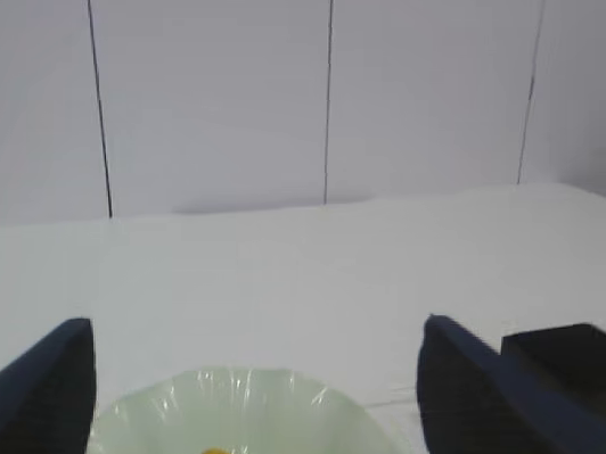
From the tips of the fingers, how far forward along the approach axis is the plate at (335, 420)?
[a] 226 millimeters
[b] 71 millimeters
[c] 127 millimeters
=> [a] 226 millimeters
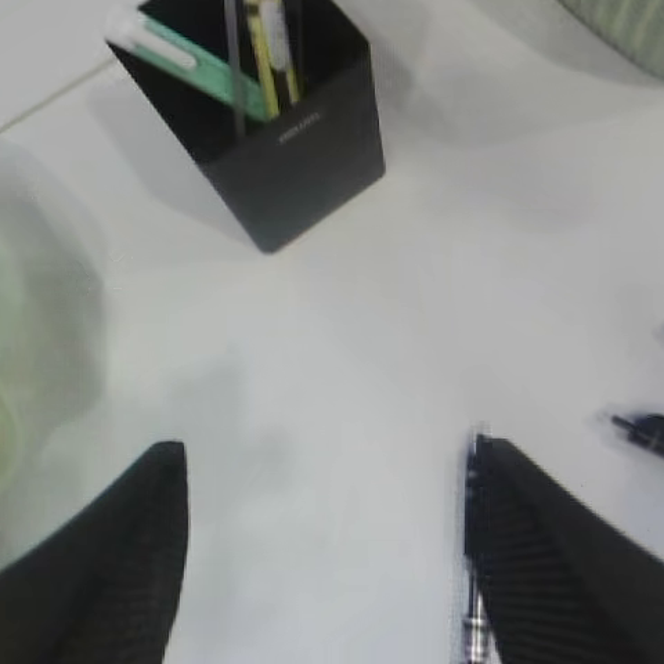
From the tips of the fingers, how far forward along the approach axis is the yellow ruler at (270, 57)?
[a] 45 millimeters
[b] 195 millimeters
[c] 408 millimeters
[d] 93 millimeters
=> [b] 195 millimeters
